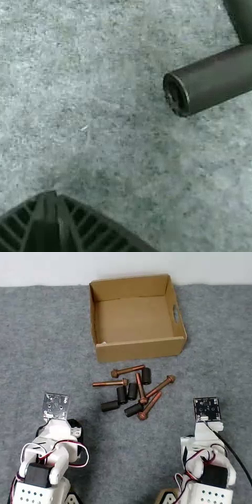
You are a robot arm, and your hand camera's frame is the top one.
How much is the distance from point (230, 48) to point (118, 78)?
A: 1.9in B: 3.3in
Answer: A
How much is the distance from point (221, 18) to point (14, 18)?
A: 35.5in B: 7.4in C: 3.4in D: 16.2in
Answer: C
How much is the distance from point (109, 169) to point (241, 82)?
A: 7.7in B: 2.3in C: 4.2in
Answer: B
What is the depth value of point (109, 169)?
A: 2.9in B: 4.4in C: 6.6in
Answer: C
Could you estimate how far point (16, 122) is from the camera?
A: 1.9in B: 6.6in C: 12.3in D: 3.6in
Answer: B
